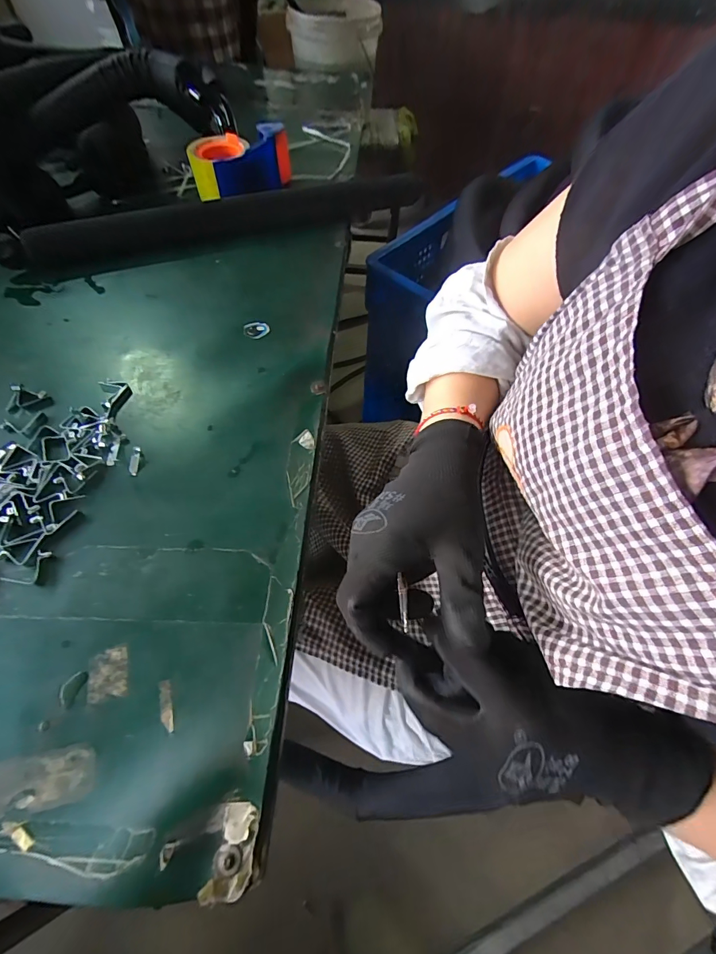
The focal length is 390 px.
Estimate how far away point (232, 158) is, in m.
0.584
